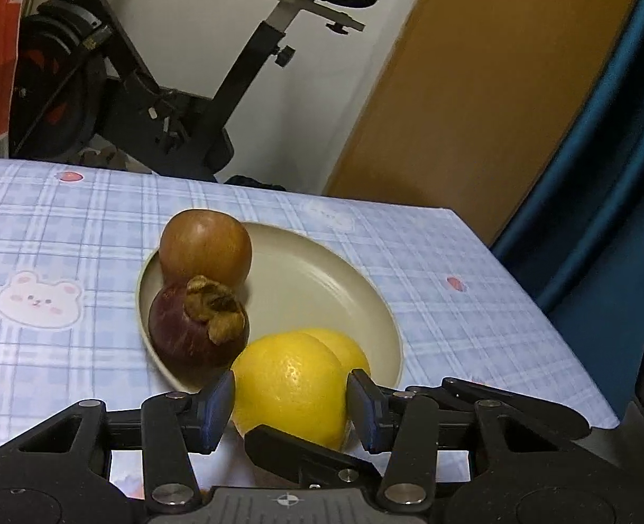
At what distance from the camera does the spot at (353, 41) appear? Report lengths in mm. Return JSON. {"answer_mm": 998}
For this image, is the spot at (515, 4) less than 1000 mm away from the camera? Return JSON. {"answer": true}
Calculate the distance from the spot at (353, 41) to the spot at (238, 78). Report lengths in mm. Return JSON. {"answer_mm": 396}
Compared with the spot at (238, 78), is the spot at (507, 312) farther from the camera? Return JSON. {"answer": false}
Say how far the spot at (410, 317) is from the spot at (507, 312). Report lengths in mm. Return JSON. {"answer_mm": 183}
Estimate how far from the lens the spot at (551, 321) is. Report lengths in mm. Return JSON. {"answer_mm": 565}
